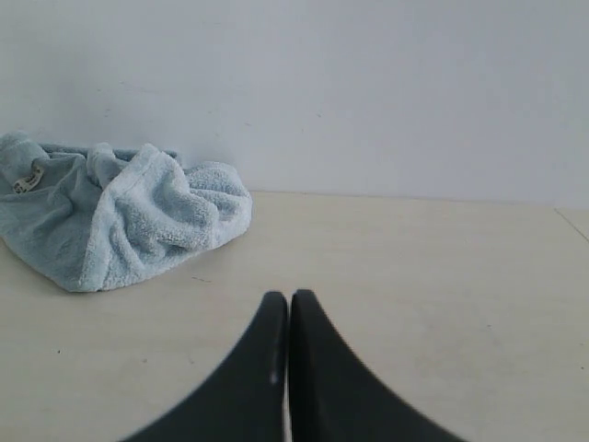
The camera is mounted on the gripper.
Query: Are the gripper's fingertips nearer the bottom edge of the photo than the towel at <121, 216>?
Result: Yes.
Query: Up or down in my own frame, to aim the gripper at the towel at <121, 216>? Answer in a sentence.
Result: Move the gripper down.
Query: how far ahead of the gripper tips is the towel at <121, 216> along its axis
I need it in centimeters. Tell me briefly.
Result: Close to 32.9 centimeters.
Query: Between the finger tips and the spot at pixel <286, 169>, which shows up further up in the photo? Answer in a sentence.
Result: In the photo, the spot at pixel <286, 169> appears further up.
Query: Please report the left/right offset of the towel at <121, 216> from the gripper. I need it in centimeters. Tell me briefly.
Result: About 17.1 centimeters to the left.
